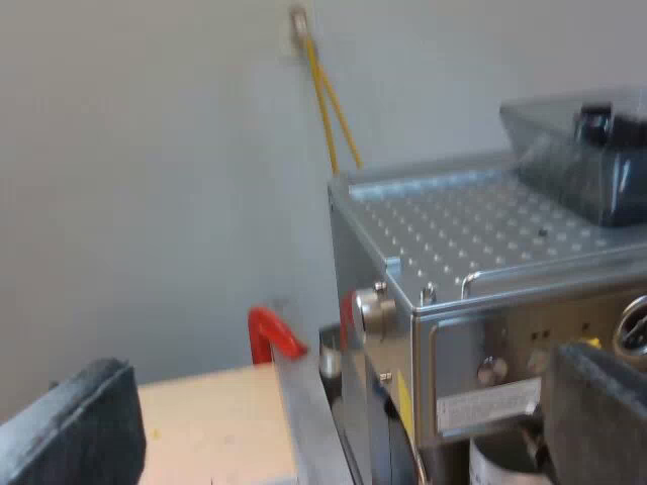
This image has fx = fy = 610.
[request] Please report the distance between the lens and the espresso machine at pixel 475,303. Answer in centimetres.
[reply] It's 35.3 centimetres away.
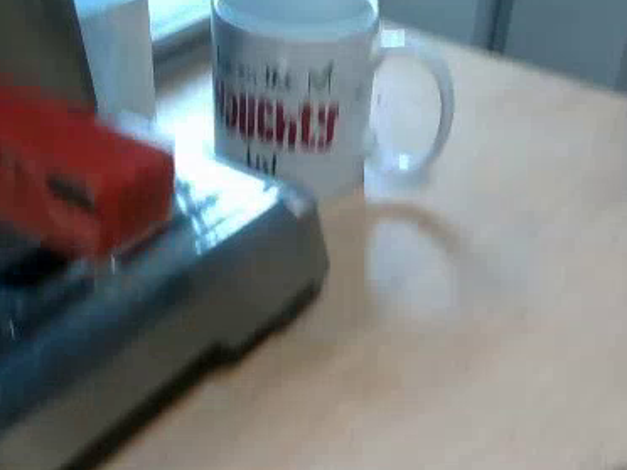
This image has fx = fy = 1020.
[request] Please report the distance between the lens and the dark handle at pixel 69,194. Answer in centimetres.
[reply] It's 16.7 centimetres away.
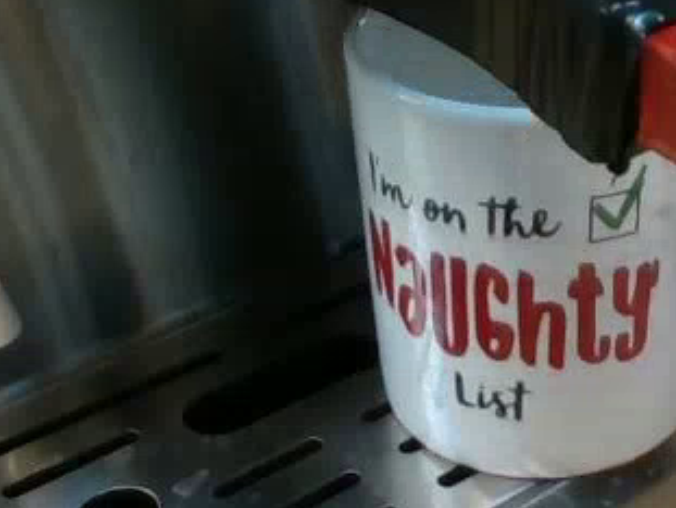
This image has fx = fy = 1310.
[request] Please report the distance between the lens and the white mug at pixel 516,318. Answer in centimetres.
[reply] It's 26.9 centimetres away.
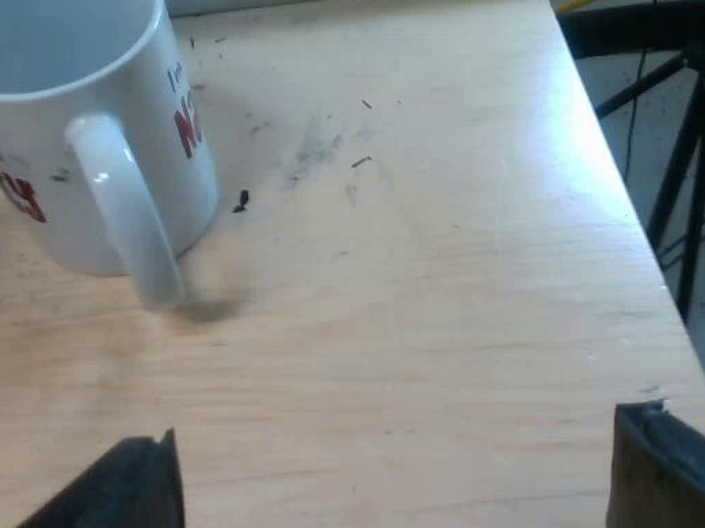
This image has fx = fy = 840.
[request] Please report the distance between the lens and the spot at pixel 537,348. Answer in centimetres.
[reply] It's 31.4 centimetres away.
